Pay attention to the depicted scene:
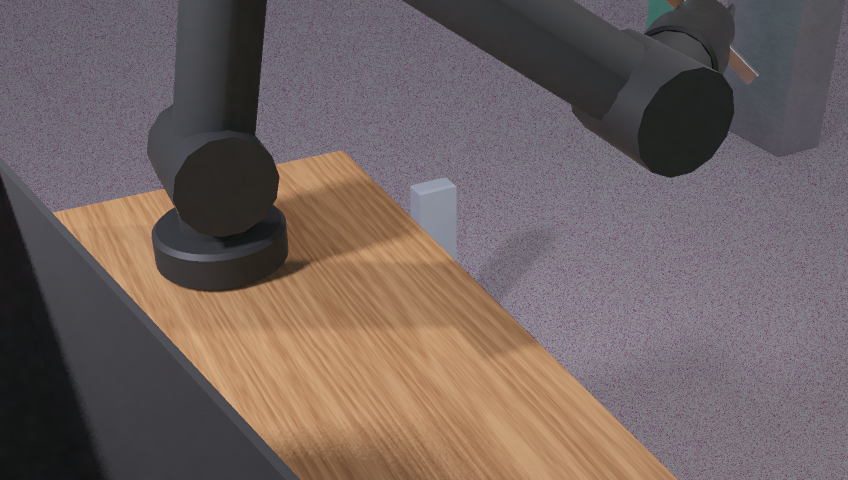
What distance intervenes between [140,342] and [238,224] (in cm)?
40.6

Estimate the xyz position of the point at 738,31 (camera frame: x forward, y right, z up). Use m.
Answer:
(2.694, 0.790, 0.524)

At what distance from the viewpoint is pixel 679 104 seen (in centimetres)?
78.0

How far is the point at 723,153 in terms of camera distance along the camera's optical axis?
270.0cm

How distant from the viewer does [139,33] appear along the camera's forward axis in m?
3.556

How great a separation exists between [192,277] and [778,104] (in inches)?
81.66

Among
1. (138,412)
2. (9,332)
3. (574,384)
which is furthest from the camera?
(574,384)

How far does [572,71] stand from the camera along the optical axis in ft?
2.598

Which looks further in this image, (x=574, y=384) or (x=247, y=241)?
(x=247, y=241)

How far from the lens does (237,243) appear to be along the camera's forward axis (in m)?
0.887

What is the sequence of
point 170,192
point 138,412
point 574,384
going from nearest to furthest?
point 138,412, point 574,384, point 170,192

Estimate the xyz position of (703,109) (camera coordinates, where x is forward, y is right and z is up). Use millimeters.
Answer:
(793, 207, 97)

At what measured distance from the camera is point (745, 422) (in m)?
1.797

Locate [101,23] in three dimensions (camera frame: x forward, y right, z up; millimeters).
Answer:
(3651, -1099, 738)

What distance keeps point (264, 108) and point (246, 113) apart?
7.144 ft

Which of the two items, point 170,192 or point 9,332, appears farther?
point 170,192

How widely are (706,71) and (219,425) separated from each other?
1.637 feet

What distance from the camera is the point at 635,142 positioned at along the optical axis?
2.572ft

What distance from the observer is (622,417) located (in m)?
1.813

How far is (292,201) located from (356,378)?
288 millimetres

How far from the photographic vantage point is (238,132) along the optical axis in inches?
33.49

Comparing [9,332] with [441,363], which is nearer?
[9,332]

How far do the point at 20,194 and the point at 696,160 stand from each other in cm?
48.7
